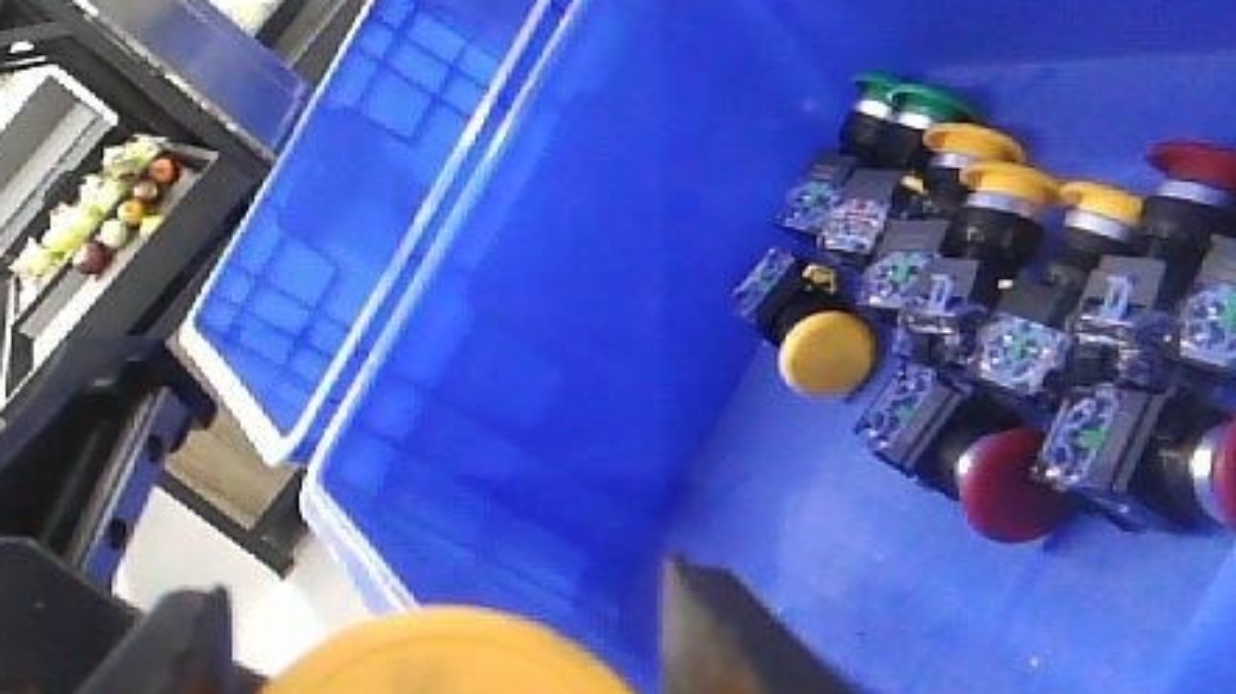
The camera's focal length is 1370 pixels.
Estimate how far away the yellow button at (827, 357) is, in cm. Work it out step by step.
Physical size ≈ 3.5 cm
Edges: (827, 312), (827, 395)
Size in the image = 395 − 312 = 83 px
Depth = focal length × physical size ÷ size in the image = 1370 × 3.5 ÷ 83 = 57.8 cm
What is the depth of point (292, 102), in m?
1.047
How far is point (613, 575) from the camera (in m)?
0.617
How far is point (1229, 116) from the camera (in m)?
0.461
